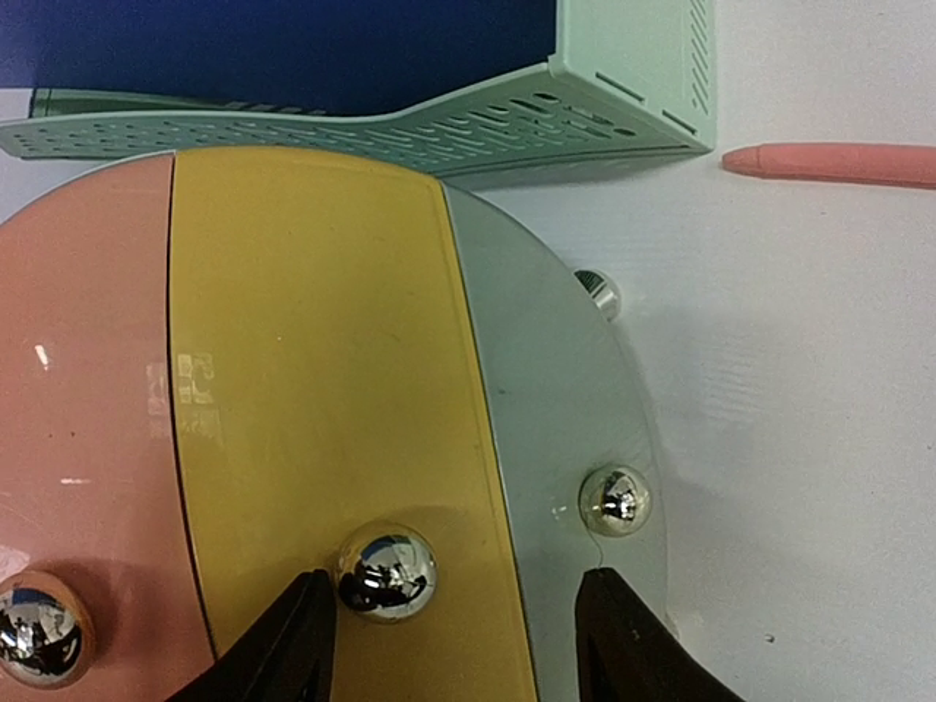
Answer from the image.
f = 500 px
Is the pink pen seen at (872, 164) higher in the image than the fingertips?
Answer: yes
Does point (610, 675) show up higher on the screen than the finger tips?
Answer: no
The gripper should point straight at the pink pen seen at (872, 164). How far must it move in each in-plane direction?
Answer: 13.2 cm to the right, then 9.1 cm up
